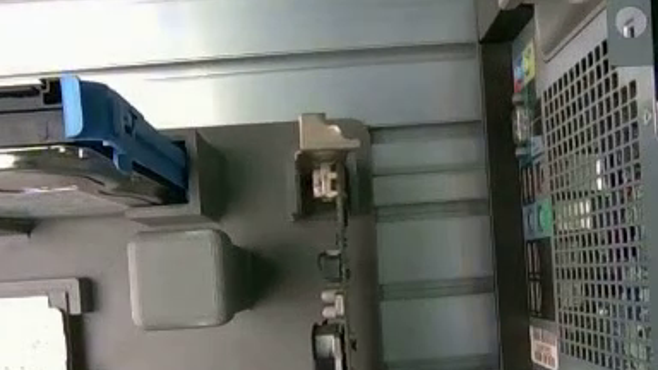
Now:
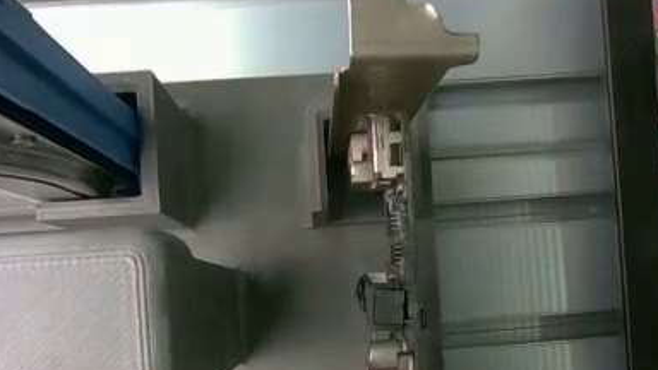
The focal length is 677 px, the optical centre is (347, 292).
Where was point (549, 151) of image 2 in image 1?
[451, 170]
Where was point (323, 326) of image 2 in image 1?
[301, 285]
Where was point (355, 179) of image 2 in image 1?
[315, 194]
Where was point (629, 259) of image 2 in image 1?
[497, 242]
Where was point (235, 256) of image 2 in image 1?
[244, 239]
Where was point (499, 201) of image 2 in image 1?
[417, 203]
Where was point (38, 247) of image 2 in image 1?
[171, 236]
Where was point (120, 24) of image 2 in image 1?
[168, 87]
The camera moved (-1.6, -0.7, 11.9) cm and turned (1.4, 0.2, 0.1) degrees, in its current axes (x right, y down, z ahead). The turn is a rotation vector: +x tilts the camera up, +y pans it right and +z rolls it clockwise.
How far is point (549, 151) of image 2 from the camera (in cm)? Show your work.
Match in image 1: (451, 170)
Lens distortion: small
With the camera's turn undone = (451, 170) rotated by (-1.4, -0.2, -0.1) degrees = (448, 187)
Disparity in x = 448 - 549 = -101 px
Pixels from centre = 448 - 347 = 101 px
Depth = (focal length * move right - pixels from centre * move ahead) / disparity = (677 * (-1.6) - 101 * 11.9) / (-101) = (-1083.2 - 1201.9) / (-101) = -2285.1 / (-101) = 22.6 cm
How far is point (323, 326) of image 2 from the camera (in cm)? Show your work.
Match in image 1: (301, 285)
Lens distortion: small
With the camera's turn undone = (301, 285) rotated by (-1.4, -0.2, -0.1) degrees = (299, 302)
Disparity in x = 299 - 323 = -24 px
Pixels from centre = 299 - 347 = -48 px
Depth = (focal length * move right - pixels from centre * move ahead) / disparity = (677 * (-1.6) - (-48) * 11.9) / (-24) = (-1083.2 - (-571.2)) / (-24) = -512 / (-24) = 21.3 cm
